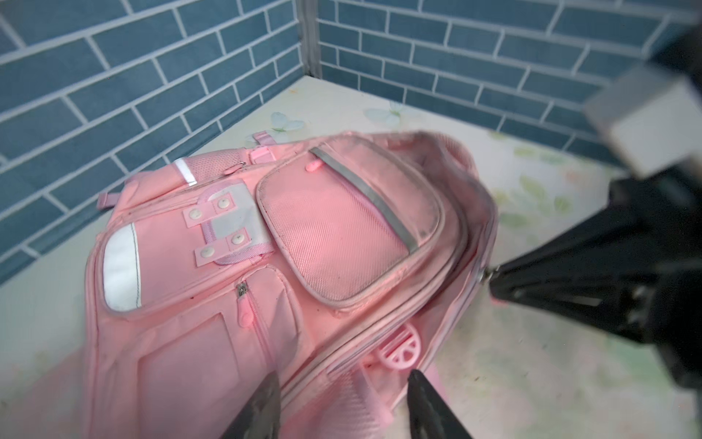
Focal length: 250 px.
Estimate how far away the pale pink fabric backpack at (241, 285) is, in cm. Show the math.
Actual size ≈ 36.8 cm
Opposite edges: (86, 285), (478, 285)
Apparent size = 478 − 86 = 392 px
Depth = focal length × actual size / apparent size = 250 × 36.8 / 392 = 23.5 cm
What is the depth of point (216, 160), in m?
0.33
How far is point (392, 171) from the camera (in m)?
0.30
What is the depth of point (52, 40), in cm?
27.8
